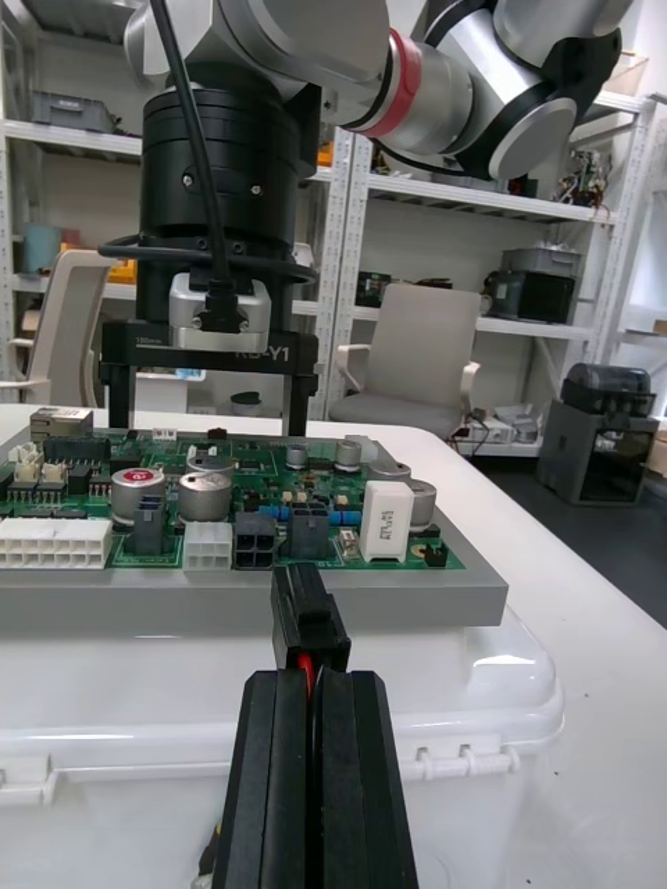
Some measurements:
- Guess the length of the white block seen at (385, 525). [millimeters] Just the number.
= 25
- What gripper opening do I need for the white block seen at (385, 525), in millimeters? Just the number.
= 15
